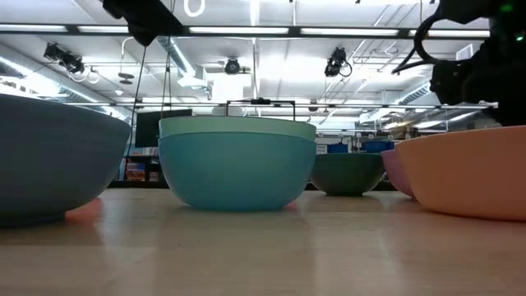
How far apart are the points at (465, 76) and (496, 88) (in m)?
0.08
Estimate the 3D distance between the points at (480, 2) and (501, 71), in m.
0.06
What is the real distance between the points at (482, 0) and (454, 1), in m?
0.02
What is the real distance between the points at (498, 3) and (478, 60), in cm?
7.0
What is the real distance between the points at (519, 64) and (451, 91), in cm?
9.6
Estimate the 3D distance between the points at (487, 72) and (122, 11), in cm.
39.4
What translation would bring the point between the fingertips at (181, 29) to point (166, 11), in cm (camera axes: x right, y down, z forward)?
-1.5, -1.6, -1.3
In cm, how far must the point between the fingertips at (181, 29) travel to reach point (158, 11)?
3.3
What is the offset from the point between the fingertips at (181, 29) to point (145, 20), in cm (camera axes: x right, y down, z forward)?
-4.2, -0.5, -1.4
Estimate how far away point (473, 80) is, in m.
0.24
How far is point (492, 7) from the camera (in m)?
0.24
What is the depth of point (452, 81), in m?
0.29
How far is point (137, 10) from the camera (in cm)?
33.1
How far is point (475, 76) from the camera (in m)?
0.24
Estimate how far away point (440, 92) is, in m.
0.32
